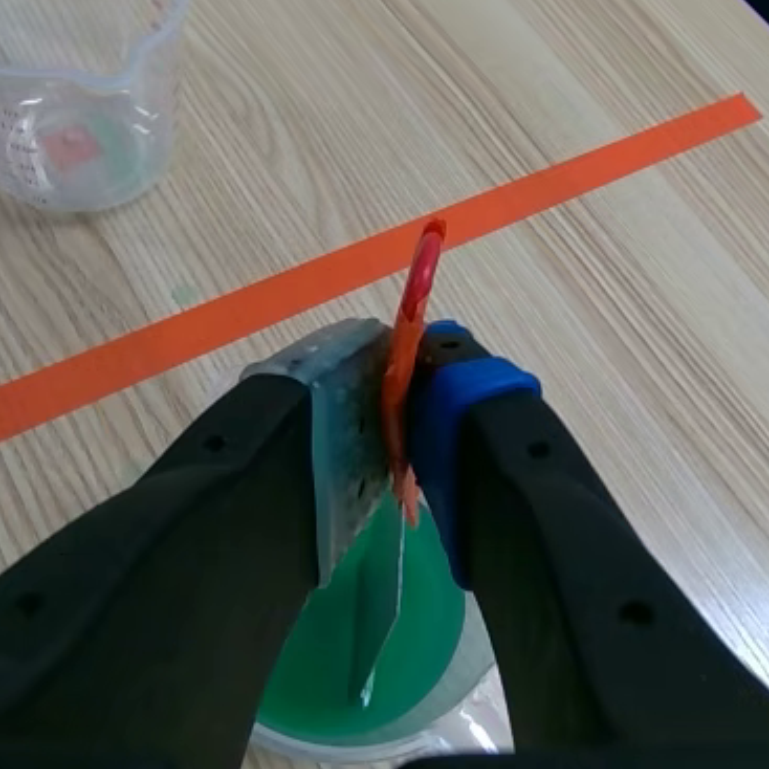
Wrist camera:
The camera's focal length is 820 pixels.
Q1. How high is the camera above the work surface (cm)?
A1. ~28.2 cm.

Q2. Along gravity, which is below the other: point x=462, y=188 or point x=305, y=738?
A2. Point x=462, y=188.

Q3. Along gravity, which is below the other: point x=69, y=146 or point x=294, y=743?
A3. Point x=294, y=743.

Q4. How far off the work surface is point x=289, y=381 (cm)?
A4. ~18.6 cm.

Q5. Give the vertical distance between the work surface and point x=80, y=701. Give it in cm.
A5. ~21.1 cm.

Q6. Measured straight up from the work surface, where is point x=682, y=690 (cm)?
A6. ~22.4 cm.

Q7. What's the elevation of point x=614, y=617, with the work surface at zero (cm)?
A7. ~21.8 cm.

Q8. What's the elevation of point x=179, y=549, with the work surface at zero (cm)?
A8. ~20.3 cm.

